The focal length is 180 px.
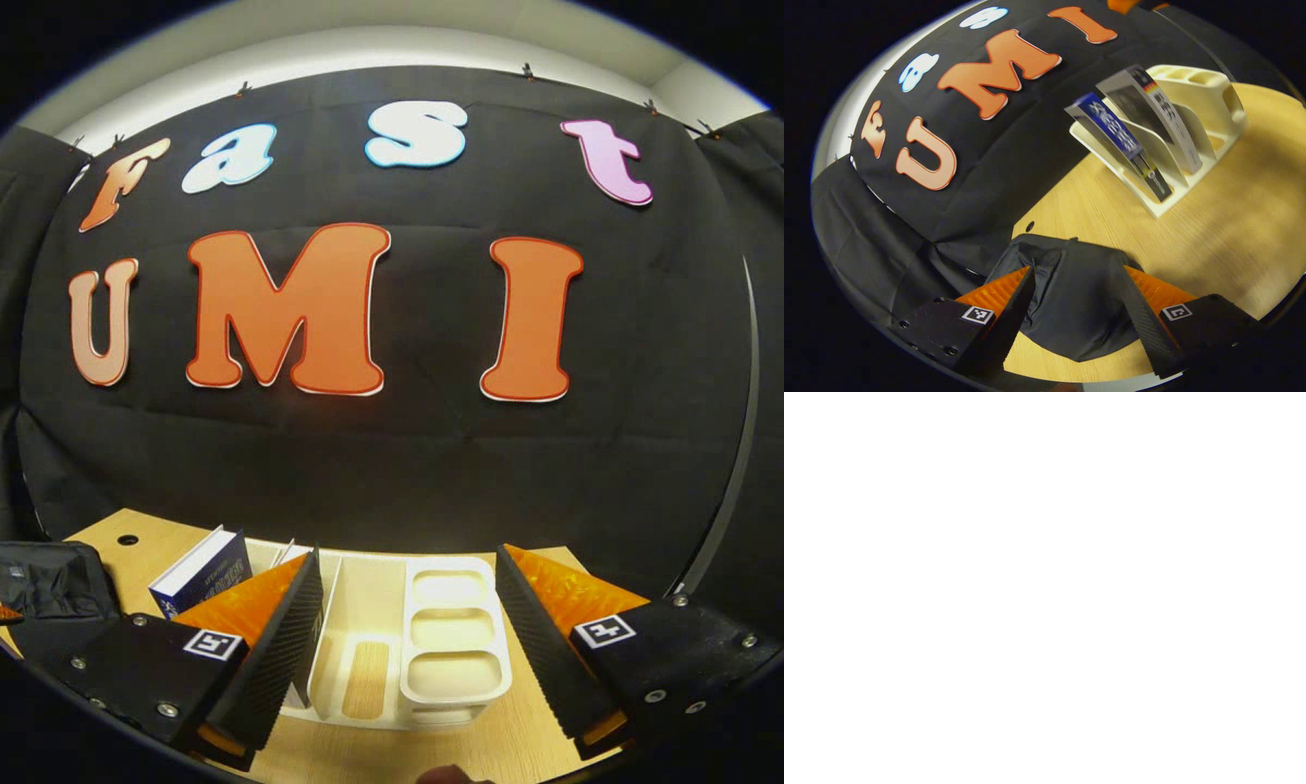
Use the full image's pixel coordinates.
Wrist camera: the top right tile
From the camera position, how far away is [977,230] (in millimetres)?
885

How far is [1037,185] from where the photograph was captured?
74.2 cm

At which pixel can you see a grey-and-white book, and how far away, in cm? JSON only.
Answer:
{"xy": [1163, 122], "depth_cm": 20.9}

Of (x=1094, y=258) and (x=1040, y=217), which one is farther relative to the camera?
(x=1040, y=217)

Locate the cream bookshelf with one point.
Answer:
(1201,93)

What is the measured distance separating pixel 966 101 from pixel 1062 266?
2.171ft

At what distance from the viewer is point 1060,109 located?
547 mm

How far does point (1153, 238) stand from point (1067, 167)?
1.655 ft

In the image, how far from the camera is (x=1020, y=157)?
65.3cm

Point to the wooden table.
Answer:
(1244, 217)

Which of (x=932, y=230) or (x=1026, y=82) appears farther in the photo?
(x=932, y=230)

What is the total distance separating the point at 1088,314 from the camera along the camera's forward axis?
21.2cm

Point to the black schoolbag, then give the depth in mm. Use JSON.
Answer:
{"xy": [1071, 305], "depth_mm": 249}

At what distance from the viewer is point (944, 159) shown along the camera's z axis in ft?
2.07

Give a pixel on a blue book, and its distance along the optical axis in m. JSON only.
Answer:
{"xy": [1119, 139], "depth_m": 0.219}

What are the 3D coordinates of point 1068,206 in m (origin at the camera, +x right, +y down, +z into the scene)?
(0.078, 0.038, 0.571)

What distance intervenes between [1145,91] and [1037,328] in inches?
20.04

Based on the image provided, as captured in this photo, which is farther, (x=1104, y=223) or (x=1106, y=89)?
(x=1104, y=223)

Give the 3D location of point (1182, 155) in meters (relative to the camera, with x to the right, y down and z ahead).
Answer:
(0.245, -0.087, 0.235)

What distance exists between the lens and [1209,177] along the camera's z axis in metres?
0.22

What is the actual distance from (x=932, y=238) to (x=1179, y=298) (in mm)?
1198

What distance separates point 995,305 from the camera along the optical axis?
8.4 cm
